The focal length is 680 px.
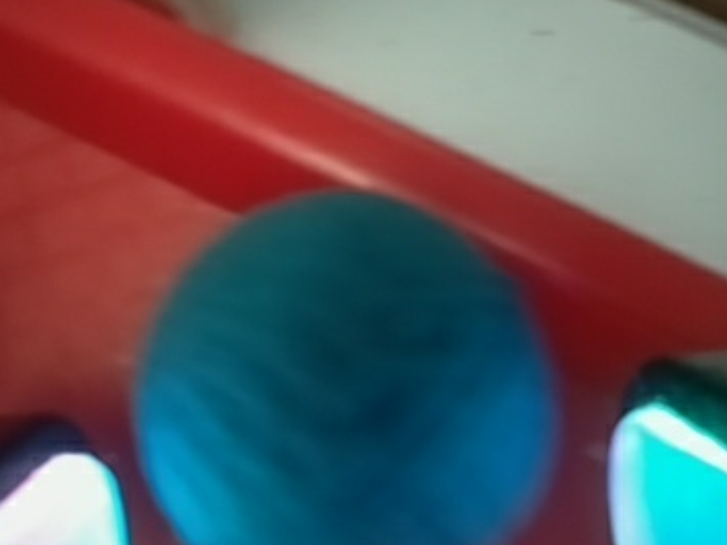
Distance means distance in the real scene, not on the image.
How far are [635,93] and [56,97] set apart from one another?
0.086m

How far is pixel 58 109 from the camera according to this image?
0.093 metres

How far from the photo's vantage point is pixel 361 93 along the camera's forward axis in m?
0.103

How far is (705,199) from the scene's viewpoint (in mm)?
101

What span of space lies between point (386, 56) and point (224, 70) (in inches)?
1.24

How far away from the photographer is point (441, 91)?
103 millimetres

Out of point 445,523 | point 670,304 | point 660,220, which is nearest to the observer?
point 445,523

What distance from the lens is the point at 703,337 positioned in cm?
7.7

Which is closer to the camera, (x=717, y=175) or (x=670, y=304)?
(x=670, y=304)

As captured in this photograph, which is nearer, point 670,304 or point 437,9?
point 670,304

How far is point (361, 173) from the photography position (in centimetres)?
8.0

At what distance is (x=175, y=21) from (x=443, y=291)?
5.1 centimetres

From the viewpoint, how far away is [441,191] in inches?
3.13

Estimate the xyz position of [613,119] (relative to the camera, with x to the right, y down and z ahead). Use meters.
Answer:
(0.039, -0.024, 0.102)

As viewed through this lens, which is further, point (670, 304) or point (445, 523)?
point (670, 304)

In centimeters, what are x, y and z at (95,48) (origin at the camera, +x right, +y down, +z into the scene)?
(-3.4, -2.8, 8.2)

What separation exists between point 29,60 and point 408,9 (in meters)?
0.056

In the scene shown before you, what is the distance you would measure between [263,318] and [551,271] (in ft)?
0.123

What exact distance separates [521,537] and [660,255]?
0.134 ft

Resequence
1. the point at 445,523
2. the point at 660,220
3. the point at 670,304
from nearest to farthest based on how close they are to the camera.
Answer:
the point at 445,523 → the point at 670,304 → the point at 660,220

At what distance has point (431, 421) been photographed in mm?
55

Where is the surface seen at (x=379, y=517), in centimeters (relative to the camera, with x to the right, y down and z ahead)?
(0.1, 1.9, 5.4)

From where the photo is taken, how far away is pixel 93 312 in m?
0.093
